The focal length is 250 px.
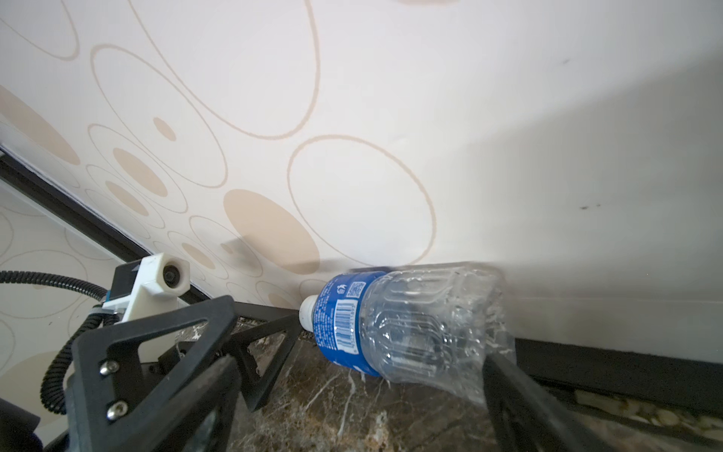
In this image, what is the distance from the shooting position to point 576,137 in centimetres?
8.8

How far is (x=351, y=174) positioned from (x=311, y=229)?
7.3 centimetres

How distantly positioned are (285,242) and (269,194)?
56mm

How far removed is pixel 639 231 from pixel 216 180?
26.0 cm

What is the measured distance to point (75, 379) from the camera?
4.91 inches

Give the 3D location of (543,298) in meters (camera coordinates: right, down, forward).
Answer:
(0.102, 0.039, 0.141)

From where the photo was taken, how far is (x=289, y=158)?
158 mm

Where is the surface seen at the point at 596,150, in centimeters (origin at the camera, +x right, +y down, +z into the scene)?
(8.2, -2.4, 8.8)

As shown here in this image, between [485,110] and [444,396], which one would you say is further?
[444,396]

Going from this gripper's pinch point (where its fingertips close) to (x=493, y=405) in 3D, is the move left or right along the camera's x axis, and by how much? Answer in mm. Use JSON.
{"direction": "right", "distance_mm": 46}

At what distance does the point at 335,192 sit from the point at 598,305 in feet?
0.498

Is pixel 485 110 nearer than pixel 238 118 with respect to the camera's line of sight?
Yes

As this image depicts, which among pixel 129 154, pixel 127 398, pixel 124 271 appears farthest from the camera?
pixel 129 154

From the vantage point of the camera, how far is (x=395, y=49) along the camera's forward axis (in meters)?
0.093

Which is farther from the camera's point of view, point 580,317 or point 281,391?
point 281,391

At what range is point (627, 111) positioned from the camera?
0.255 ft

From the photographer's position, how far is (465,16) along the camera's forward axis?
0.078 metres

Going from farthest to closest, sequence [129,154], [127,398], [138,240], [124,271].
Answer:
[138,240], [129,154], [124,271], [127,398]

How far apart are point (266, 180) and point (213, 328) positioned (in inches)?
3.77

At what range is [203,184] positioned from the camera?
22.6 centimetres

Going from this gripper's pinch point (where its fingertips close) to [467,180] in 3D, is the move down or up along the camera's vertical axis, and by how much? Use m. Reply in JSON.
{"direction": "up", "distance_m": 0.069}

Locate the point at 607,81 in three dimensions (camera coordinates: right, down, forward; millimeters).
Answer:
(73, -40, 75)

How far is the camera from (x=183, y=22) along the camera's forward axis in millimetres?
120

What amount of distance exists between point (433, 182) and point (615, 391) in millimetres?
131

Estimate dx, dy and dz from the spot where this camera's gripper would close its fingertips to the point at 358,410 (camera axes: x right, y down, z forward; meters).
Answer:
(-0.001, 0.071, 0.081)

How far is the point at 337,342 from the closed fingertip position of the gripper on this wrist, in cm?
7.0

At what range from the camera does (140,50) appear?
0.144 meters
